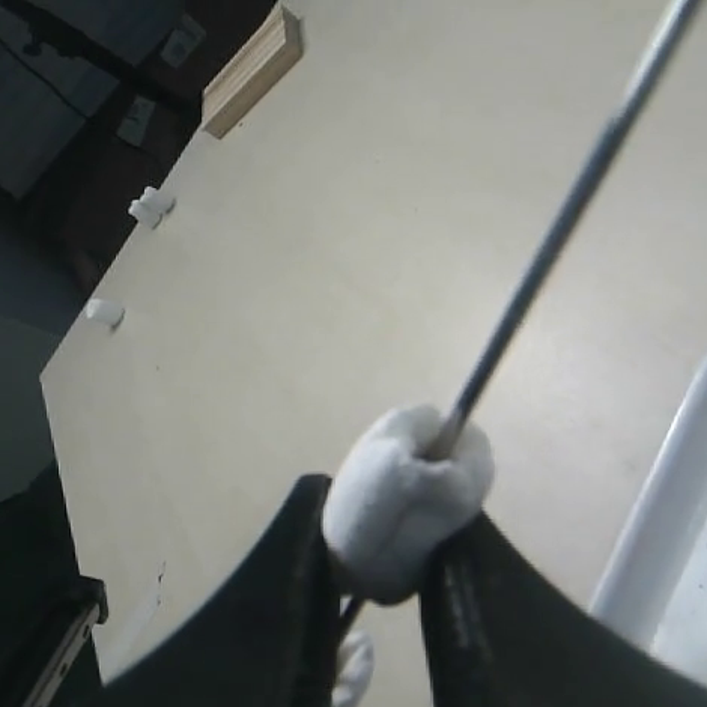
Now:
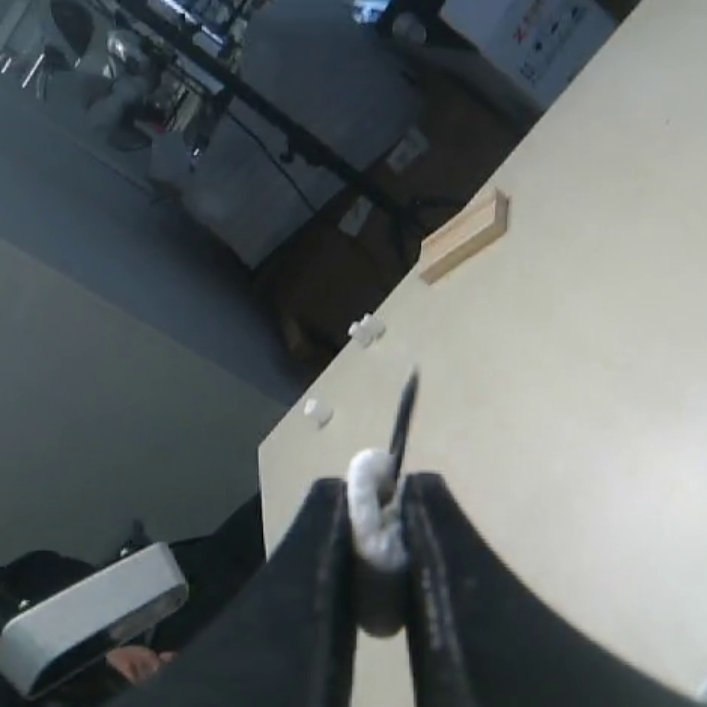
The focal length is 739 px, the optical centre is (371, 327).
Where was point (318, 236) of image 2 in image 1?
[94, 151]
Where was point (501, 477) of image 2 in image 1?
[338, 323]
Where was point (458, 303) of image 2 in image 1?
[257, 148]
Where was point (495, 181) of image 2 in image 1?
[281, 6]
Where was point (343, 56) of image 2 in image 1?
out of view
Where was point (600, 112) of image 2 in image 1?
out of view
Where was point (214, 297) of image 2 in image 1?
out of view
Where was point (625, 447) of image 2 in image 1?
[483, 244]
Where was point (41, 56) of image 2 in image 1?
out of view
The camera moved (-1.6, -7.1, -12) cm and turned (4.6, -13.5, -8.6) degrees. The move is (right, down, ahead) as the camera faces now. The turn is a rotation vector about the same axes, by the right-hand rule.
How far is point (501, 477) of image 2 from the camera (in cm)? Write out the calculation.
Match in image 1: (338, 323)
Lens distortion: small
With the camera's turn undone = (338, 323) rotated by (-4.6, 13.5, 8.6) degrees = (510, 391)
Parallax in y = 391 - 477 = -86 px
Pixels from centre = 391 - 327 = 64 px
Depth = (focal length · move down - pixels from centre · move ahead) / parallax = (739 · (-7.1) - 64 · (-12)) / (-86) = (-5246.9 - (-768)) / (-86) = -4478.9 / (-86) = 52.1 cm
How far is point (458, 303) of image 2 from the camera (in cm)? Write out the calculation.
Match in image 1: (257, 148)
Lens distortion: small
With the camera's turn undone = (257, 148) rotated by (-4.6, 13.5, 8.6) degrees = (455, 209)
Parallax in y = 209 - 303 = -94 px
Pixels from centre = 209 - 327 = -118 px
Depth = (focal length · move down - pixels from centre · move ahead) / parallax = (739 · (-7.1) - (-118) · (-12)) / (-94) = (-5246.9 - 1416) / (-94) = -6662.9 / (-94) = 70.9 cm
